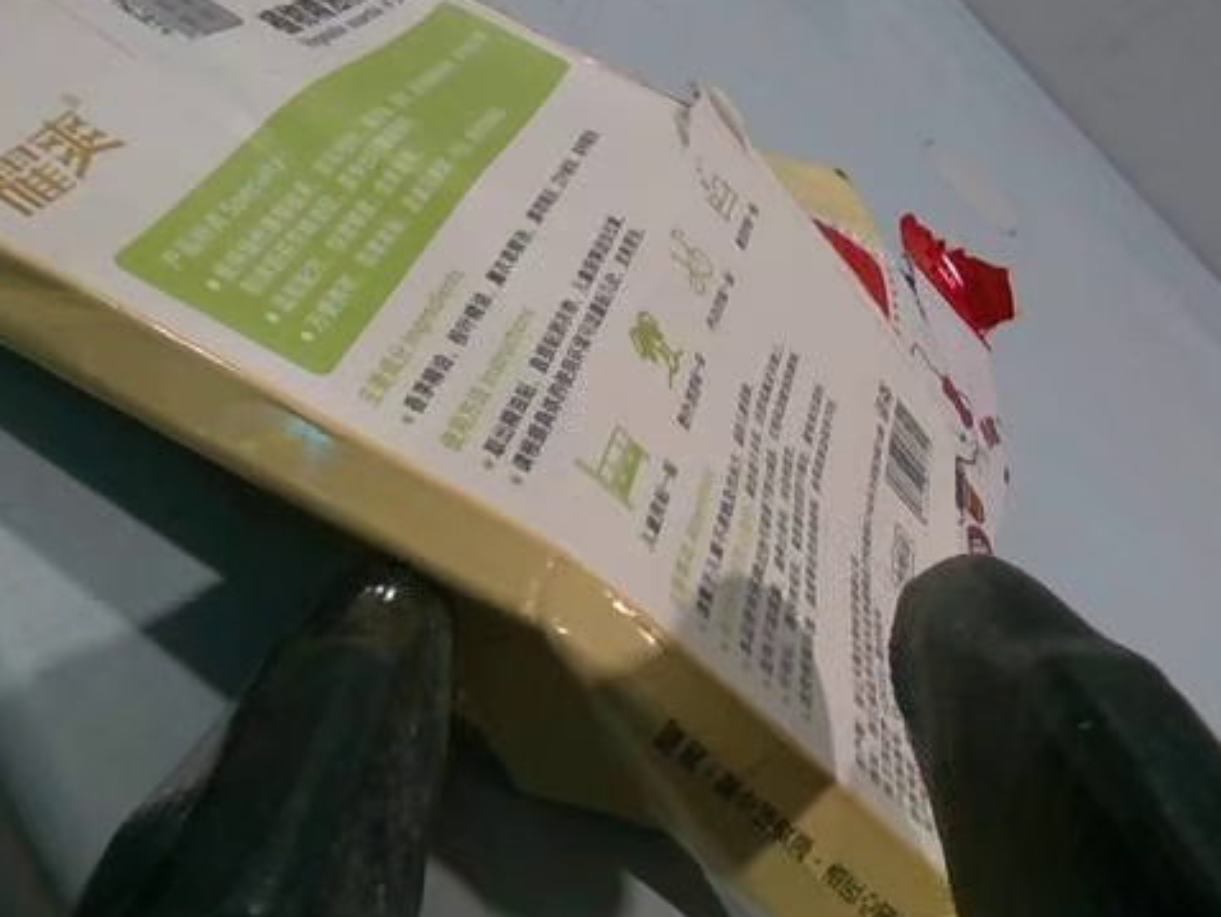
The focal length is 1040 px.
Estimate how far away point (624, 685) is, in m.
0.106
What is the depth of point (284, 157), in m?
0.120
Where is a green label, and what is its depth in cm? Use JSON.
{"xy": [300, 236], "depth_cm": 11.2}
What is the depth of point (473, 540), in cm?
10.1
